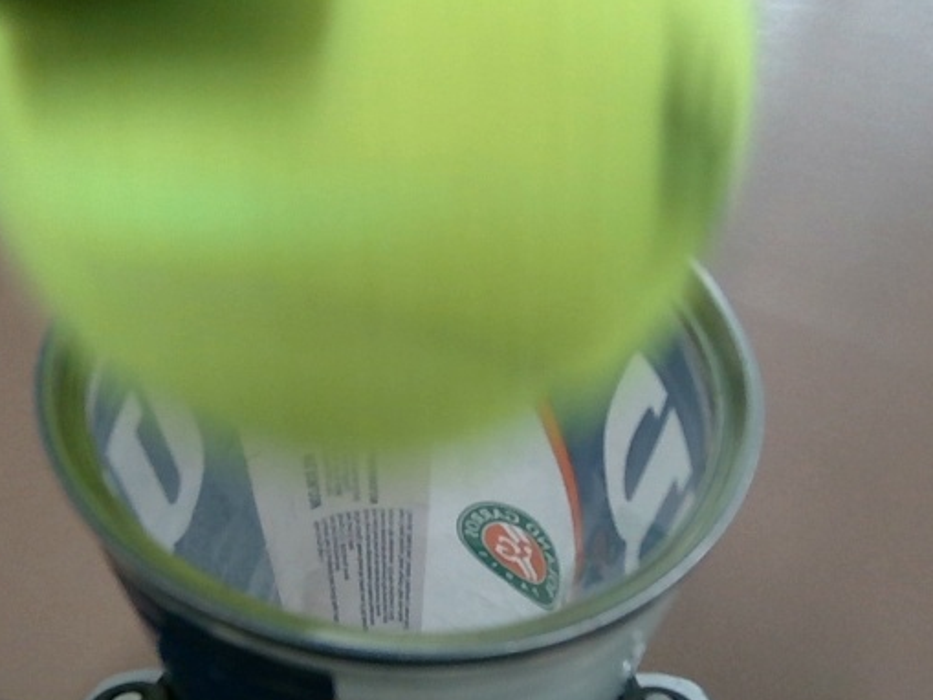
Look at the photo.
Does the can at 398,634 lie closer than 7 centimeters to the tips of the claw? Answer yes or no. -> no
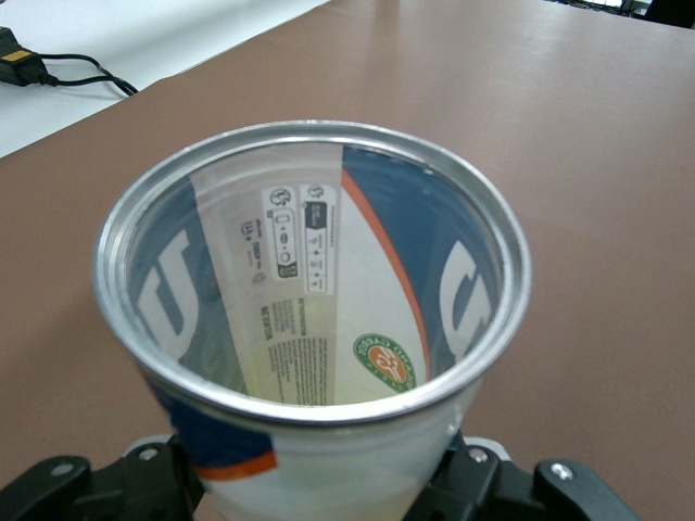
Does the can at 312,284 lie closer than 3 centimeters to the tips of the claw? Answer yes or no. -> no
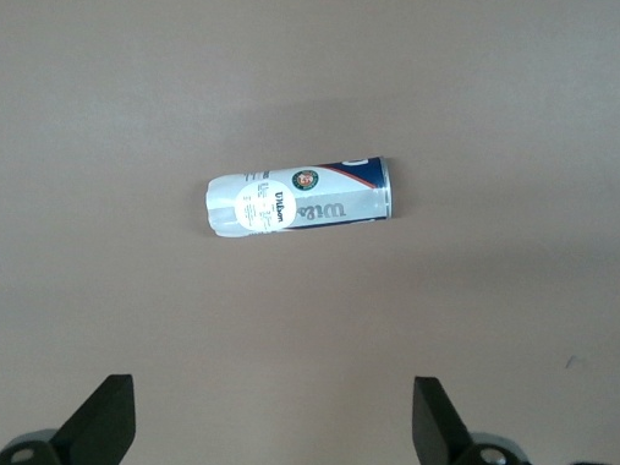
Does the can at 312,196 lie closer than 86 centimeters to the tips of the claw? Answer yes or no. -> yes
